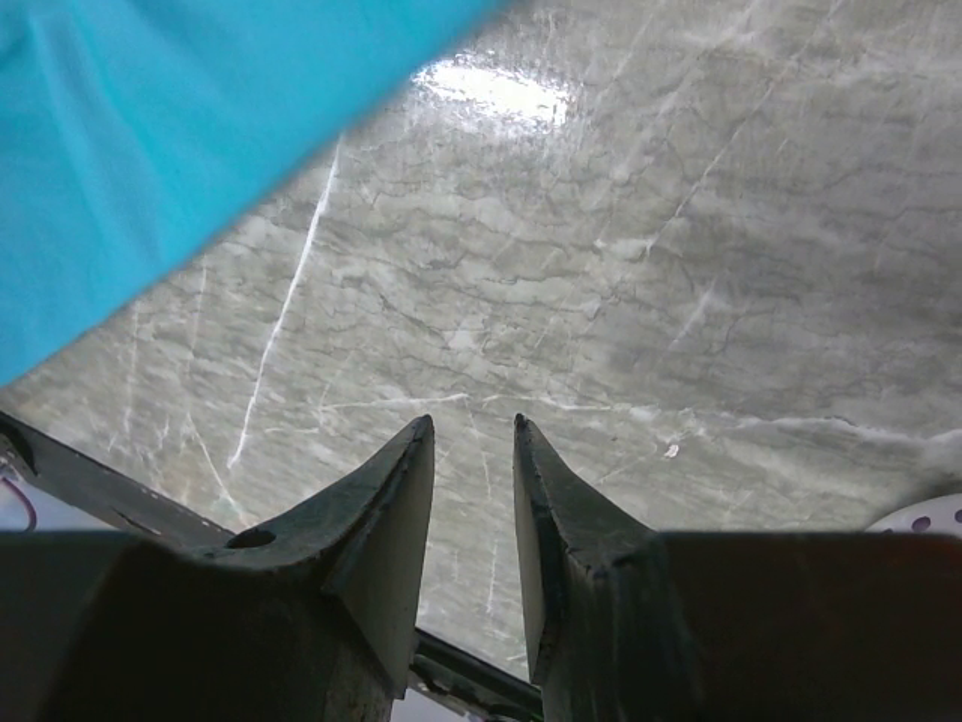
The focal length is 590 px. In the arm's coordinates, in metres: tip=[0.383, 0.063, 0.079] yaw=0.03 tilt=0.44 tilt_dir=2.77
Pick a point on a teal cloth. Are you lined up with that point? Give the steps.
Teal cloth: at (155, 113)
Spot straight below the gripper: (556, 296)
Gap right in the image ≈ -0.151 m
Gap up in the image ≈ 0.043 m
Image right, in the arm's axes = (cos(yaw), sin(yaw)) = (cos(0.03), sin(0.03)) = (1.000, 0.030)
Image up, in the arm's axes = (-sin(yaw), cos(yaw)) = (-0.030, 1.000)
Move = gap right × image right + gap up × image up = -0.151 × (1.000, 0.030) + 0.043 × (-0.030, 1.000) = (-0.152, 0.038) m
Target = tip + move = (0.383, 0.063) + (-0.152, 0.038) = (0.231, 0.101) m
Length of the move = √((-0.152)² + 0.038²) = 0.157 m
Lined up (within 0.02 m)? 0.157 ≥ 0.02, so no
